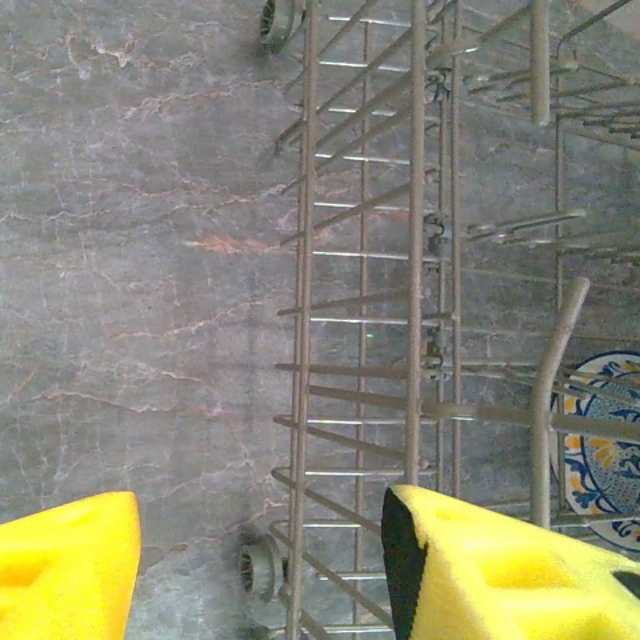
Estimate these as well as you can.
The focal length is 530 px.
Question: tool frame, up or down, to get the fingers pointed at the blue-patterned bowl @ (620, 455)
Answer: down

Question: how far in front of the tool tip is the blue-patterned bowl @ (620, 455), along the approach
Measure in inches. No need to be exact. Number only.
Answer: 9

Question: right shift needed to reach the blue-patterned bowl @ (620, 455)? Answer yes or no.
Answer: yes

